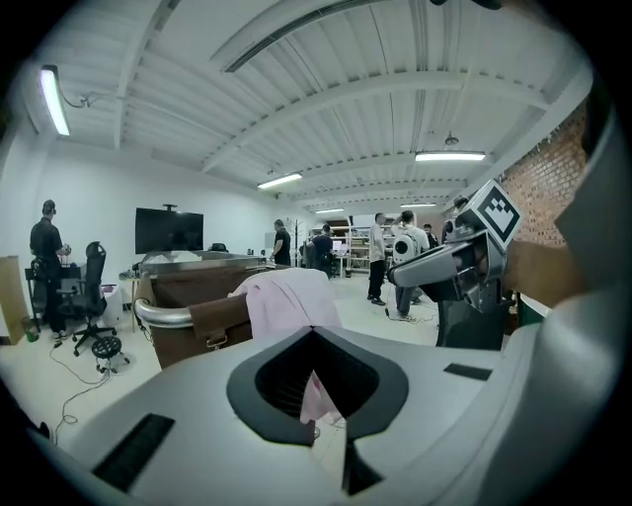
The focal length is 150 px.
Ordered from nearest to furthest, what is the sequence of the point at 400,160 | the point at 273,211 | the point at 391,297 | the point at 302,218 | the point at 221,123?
1. the point at 221,123
2. the point at 400,160
3. the point at 391,297
4. the point at 273,211
5. the point at 302,218

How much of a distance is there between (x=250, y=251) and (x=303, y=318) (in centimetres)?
413.1

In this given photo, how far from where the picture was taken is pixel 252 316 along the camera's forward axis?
0.646ft

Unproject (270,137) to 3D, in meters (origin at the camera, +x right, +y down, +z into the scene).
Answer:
(-0.702, -1.881, 2.105)

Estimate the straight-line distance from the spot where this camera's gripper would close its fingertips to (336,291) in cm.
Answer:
364.2

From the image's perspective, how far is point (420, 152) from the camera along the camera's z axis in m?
1.687

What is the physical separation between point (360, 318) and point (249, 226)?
354.1 centimetres

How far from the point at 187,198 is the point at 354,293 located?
166.35 inches

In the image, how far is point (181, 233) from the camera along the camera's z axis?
2104 mm

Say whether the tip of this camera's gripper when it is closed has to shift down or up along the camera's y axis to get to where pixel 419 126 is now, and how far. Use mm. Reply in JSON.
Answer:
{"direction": "up", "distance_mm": 1911}

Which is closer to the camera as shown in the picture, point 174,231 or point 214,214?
point 174,231

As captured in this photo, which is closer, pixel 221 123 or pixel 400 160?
pixel 221 123

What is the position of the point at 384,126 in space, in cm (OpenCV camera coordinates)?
(110.6, -186.6, 174.3)

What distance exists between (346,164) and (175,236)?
11.705ft

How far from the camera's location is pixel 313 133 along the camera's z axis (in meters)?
2.055

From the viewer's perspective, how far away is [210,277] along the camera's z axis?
0.406 m

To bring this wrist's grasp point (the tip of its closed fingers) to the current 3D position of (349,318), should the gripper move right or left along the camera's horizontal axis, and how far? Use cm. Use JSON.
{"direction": "right", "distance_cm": 57.7}

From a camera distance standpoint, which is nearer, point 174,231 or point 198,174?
point 174,231

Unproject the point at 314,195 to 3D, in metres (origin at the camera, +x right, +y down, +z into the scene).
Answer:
(0.087, -1.832, 4.826)

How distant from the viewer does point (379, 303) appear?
2.635 meters

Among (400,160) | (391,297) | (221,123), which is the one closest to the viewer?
(221,123)

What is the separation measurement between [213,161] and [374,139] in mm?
2956

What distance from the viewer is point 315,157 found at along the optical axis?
9.125ft

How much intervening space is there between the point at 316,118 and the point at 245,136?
1.094 m

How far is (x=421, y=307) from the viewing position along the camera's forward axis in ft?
7.441

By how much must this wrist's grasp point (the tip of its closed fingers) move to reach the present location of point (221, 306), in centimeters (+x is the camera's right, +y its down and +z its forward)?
(-12.9, 2.4, 6.5)

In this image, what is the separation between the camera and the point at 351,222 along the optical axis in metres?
5.161
